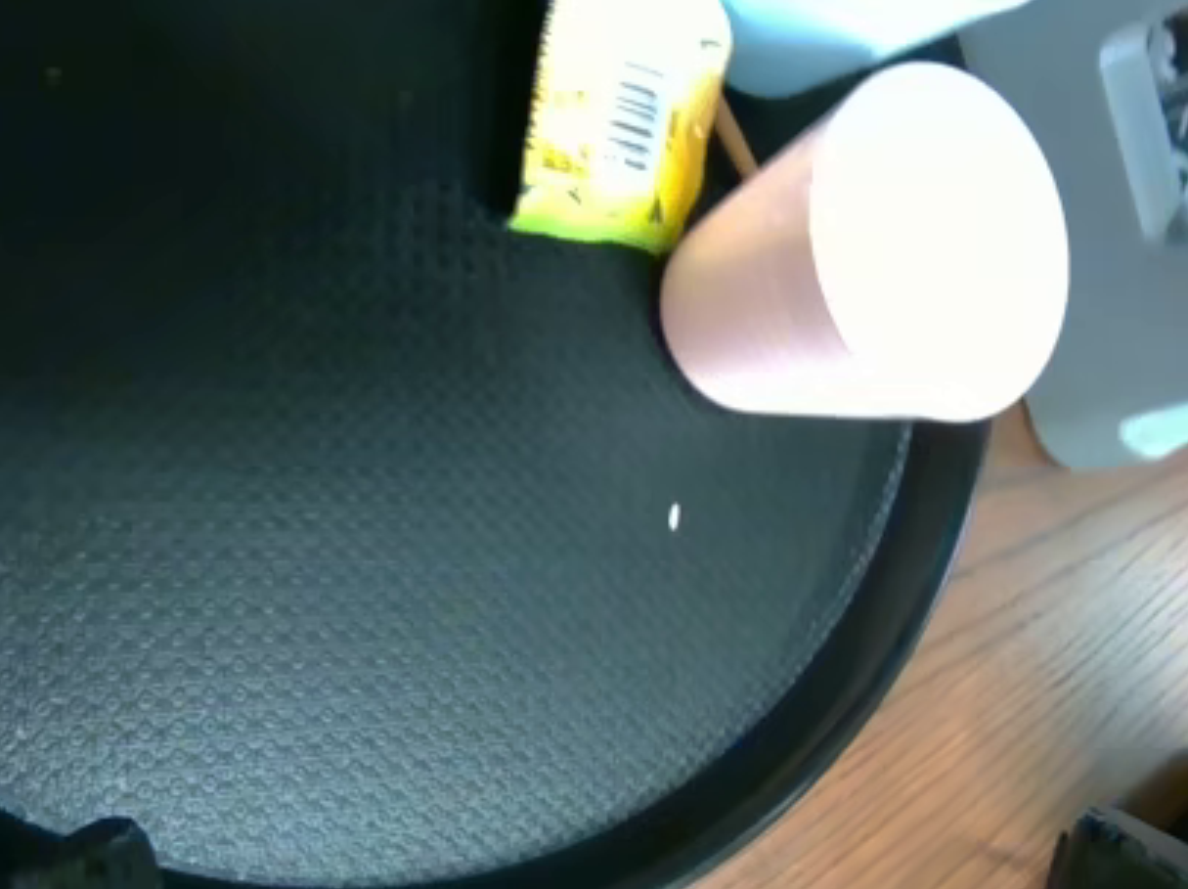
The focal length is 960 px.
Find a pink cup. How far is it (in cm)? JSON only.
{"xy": [866, 288], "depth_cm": 19.8}
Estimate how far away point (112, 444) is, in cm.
20.8
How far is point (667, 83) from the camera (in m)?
0.237
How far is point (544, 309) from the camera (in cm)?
25.5
